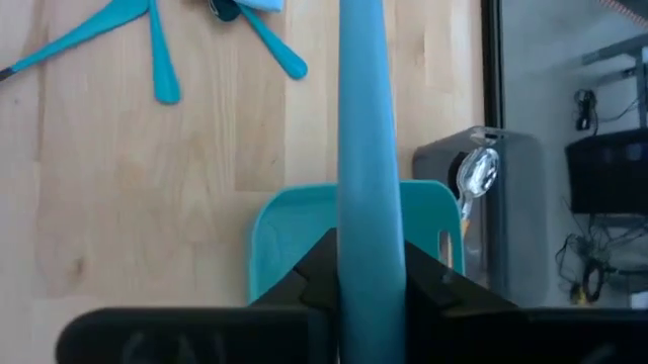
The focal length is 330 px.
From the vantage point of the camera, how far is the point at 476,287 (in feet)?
0.216

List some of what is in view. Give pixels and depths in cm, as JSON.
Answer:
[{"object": "blue handle", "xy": [372, 238], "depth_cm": 7.0}]

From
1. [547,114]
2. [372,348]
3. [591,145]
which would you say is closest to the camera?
[372,348]

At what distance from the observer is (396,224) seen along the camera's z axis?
0.072m

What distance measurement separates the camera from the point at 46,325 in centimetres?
23.3

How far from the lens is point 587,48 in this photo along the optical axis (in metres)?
2.325

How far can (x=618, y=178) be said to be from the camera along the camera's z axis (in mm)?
2402

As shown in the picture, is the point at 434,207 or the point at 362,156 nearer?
the point at 362,156

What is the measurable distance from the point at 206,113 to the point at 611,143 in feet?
10.017

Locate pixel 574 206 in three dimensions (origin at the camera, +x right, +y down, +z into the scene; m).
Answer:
(1.638, 0.147, 2.137)

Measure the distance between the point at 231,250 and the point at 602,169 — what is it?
290.0 cm

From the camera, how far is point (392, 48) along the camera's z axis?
1.293ft

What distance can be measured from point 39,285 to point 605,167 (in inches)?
120.56

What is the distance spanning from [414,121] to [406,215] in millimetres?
120

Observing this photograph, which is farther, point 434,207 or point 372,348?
point 434,207

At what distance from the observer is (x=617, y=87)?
8.164 ft

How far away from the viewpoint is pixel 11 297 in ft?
0.739

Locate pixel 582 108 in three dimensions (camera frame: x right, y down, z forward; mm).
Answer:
(1779, -525, 2247)
